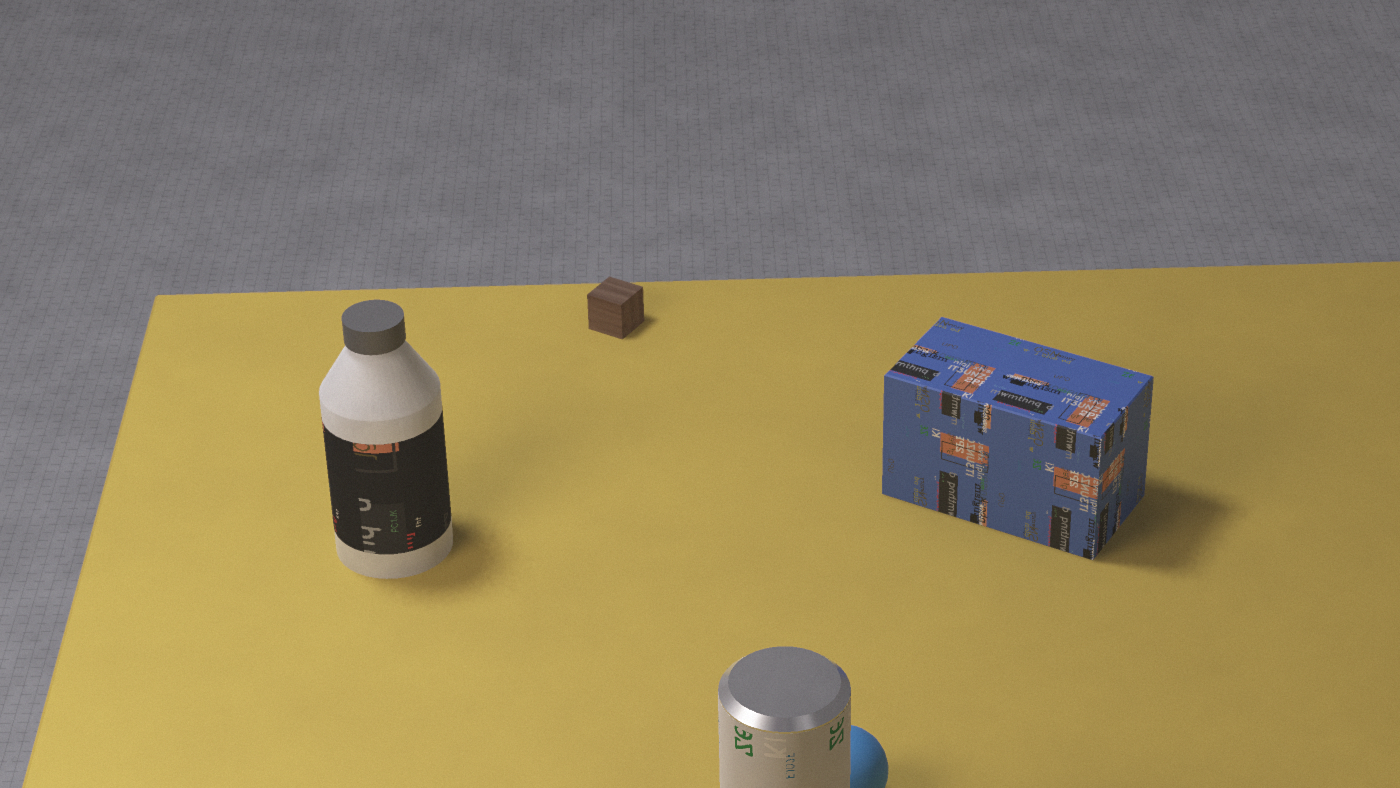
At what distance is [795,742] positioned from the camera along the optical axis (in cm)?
111.8

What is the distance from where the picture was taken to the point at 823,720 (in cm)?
111.9

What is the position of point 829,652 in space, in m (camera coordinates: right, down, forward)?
(0.062, 0.124, 1.365)

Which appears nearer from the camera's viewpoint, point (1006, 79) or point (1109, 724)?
point (1109, 724)

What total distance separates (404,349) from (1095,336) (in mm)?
426

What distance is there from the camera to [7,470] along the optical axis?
2624 millimetres

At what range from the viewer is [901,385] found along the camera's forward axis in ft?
4.692

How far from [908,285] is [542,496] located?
28.9 centimetres

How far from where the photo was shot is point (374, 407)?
136.9cm

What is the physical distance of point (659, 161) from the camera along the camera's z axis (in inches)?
121.93

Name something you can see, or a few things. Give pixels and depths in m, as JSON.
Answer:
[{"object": "bottle", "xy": [385, 448], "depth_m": 1.378}]

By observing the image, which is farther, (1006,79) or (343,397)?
(1006,79)

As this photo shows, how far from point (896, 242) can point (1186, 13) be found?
2.122 ft

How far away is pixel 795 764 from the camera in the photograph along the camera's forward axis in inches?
44.25

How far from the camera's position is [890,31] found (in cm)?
335.4

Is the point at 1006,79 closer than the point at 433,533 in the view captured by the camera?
No

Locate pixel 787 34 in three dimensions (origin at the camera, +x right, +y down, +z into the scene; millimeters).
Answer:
(103, -423, 3352)

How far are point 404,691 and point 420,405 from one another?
0.455ft
